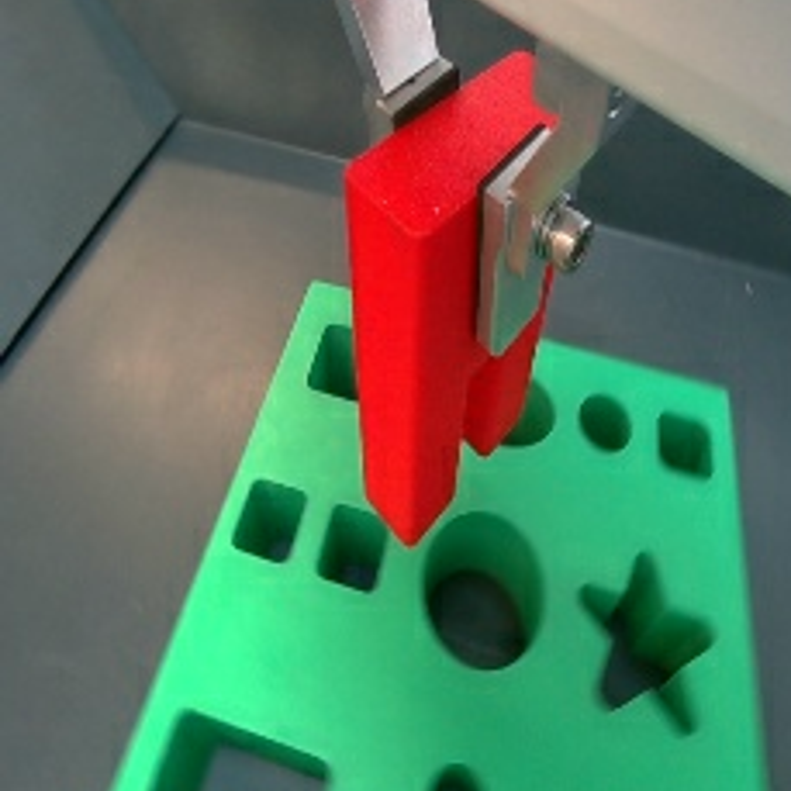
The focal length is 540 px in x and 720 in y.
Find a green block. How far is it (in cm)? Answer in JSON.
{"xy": [319, 671], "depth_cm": 20.9}
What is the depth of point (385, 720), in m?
0.202
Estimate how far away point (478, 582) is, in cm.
27.8
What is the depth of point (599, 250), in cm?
39.5
